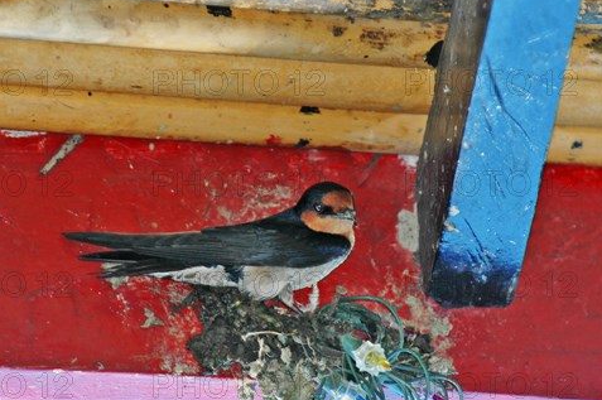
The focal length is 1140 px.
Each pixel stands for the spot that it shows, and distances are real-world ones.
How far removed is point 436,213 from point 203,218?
2.18 feet

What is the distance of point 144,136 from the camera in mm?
3149

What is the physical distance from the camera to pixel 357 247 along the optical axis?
124 inches

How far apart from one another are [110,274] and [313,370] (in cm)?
57

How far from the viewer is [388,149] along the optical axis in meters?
3.21

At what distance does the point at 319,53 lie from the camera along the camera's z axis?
115 inches

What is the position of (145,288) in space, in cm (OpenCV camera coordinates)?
(-40, 23, 294)

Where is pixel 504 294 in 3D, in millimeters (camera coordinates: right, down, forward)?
(493, 230, 2770)

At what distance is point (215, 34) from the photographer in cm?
283

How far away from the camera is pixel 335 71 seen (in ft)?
9.80

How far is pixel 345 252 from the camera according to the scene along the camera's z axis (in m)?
3.05

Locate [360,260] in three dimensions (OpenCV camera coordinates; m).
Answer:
(0.16, 0.17, 3.13)

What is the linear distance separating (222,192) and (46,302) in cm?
58

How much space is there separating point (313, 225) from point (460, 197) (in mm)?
517

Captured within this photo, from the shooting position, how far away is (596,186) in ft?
10.8

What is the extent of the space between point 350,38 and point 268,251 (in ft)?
1.94

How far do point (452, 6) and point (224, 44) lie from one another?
0.58m

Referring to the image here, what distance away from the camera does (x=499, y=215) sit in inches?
103
